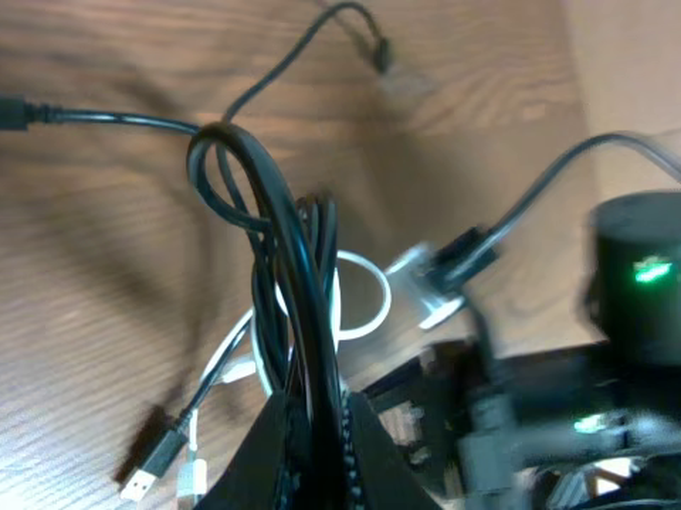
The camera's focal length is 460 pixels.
Q: Can you tell how far point (632, 278) is from the camera? Reply in plain English.
A: It's 0.194 metres away.
Q: Please tell me the depth of point (315, 367) as seen from the camera. Reply in plain English.
A: It's about 0.085 metres away.
Q: which one is more distant point (534, 179) or point (422, 411)
Reply in plain English.
A: That would be point (534, 179).
Q: Okay, how far behind point (101, 415) does point (402, 189) sit? Reply in plain English.
A: About 0.184 metres further away.
Q: Find the depth of point (109, 276). Reply in plain English.
A: About 0.209 metres from the camera.
